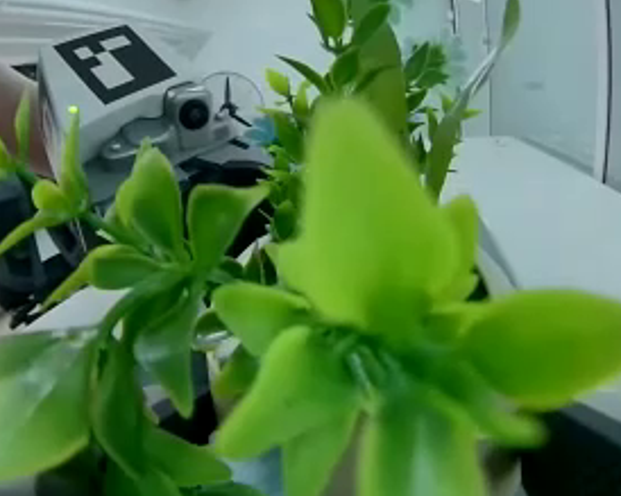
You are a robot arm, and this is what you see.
The surface at (431, 23) — depth? Answer: About 2.55 meters.
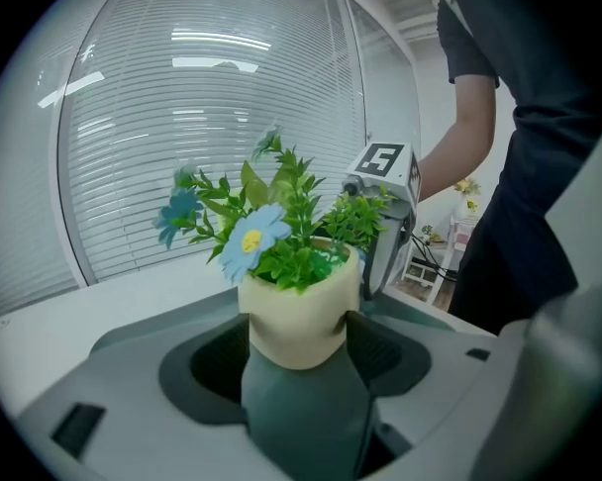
The surface at (306, 300) — depth? Answer: About 0.08 meters.
